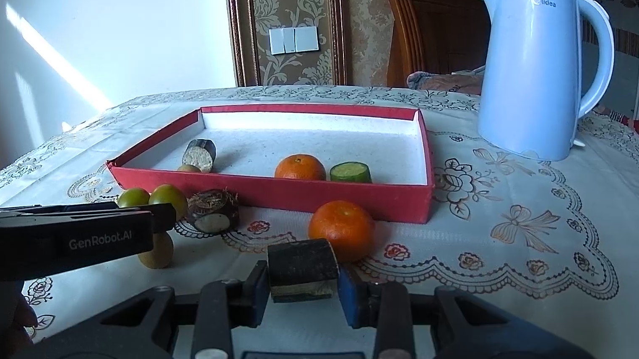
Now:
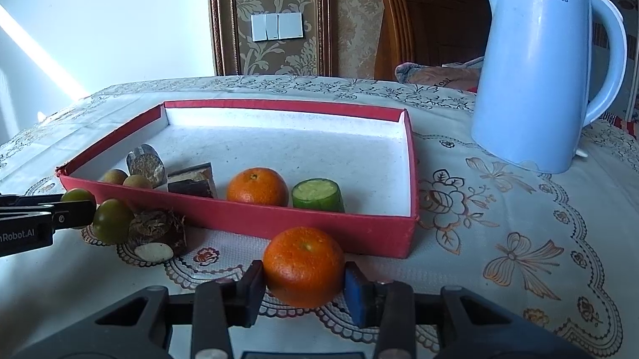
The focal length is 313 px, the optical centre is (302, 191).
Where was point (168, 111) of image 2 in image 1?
[204, 115]
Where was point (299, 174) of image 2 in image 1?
[331, 162]
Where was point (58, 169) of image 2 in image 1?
[109, 162]
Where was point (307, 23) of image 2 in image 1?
[322, 36]
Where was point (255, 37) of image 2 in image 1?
[273, 51]
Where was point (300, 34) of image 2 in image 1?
[316, 47]
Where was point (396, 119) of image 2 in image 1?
[411, 118]
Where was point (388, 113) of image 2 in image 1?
[404, 113]
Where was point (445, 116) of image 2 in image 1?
[455, 116]
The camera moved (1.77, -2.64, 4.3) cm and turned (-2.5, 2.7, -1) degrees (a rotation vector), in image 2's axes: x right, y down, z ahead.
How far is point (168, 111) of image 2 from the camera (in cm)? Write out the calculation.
In image 1: (204, 115)
Lens distortion: too large to triangulate
Depth: about 38.6 cm
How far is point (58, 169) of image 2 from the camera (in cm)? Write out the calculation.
In image 1: (109, 162)
Lens distortion: too large to triangulate
Depth: about 24.1 cm
